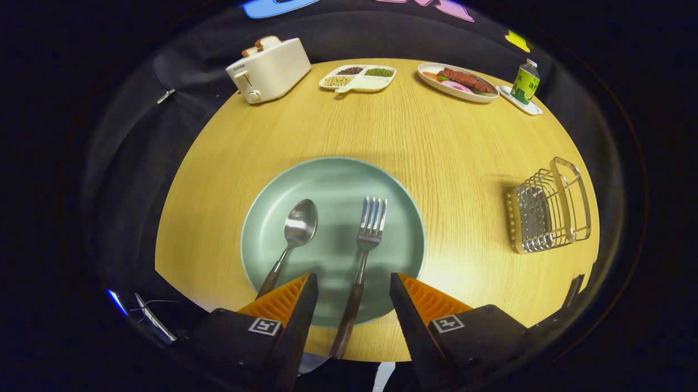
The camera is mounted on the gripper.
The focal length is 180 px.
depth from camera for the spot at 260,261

around 19.7 cm

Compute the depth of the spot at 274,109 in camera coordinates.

around 36.7 cm

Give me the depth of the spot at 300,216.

around 21.7 cm

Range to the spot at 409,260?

around 17.4 cm

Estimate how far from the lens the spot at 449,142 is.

around 24.3 cm

